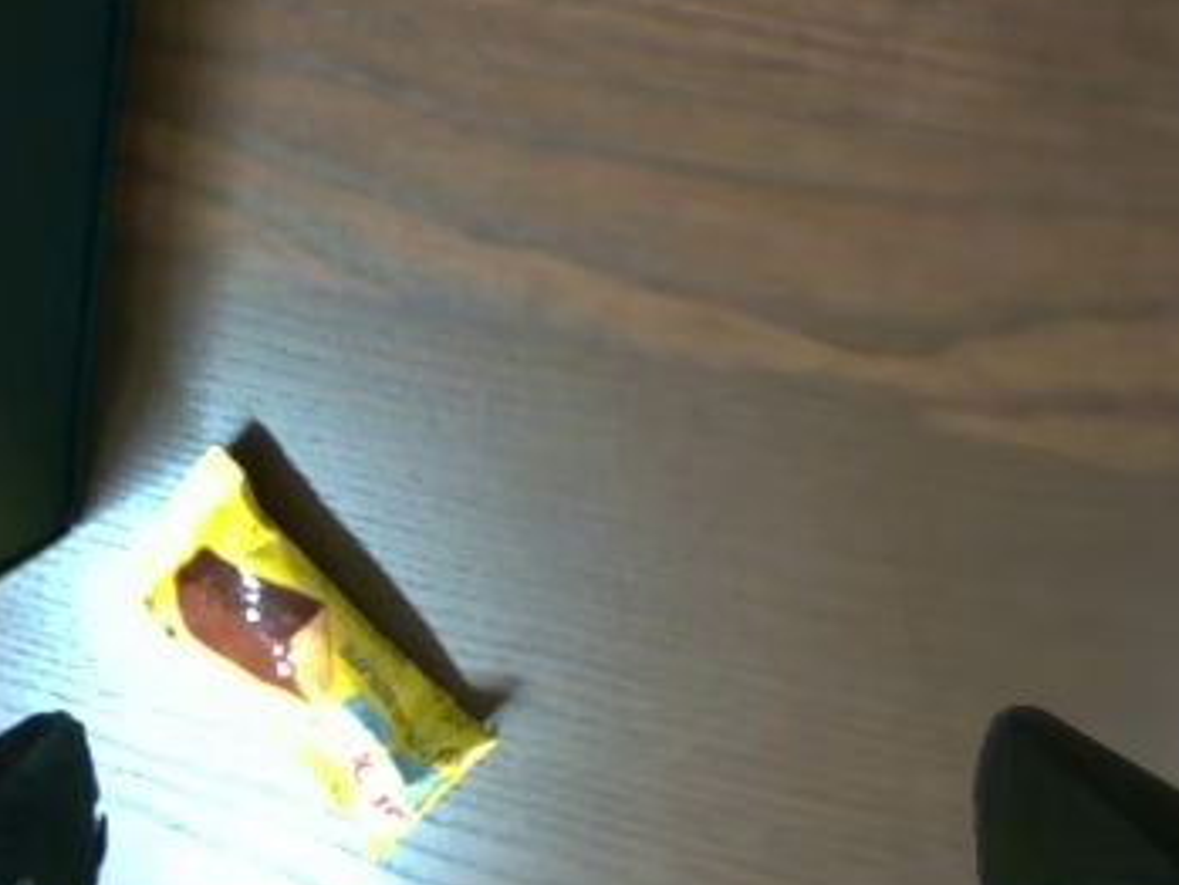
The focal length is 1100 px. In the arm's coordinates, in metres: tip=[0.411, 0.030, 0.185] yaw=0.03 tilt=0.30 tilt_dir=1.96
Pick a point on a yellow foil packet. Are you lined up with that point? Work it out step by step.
Yellow foil packet: at (285, 643)
Going straight down, the gripper lands at: (605, 417)
Offset right in the picture ≈ -0.082 m
Offset up in the picture ≈ -0.059 m
Picture right, in the arm's axes = (cos(yaw), sin(yaw)) = (cos(0.03), sin(0.03)) = (1.000, 0.030)
Picture up, in the arm's axes = (-sin(yaw), cos(yaw)) = (-0.030, 1.000)
Move = offset right · picture right + offset up · picture up = -0.082 · (1.000, 0.030) + (-0.059) · (-0.030, 1.000) = (-0.080, -0.061) m
Goal = tip + move = (0.411, 0.030) + (-0.080, -0.061) = (0.331, -0.031) m
Length of the move = √((-0.080)² + (-0.061)²) = 0.101 m
Lined up (within 0.02 m)? 0.101 ≥ 0.02, so no
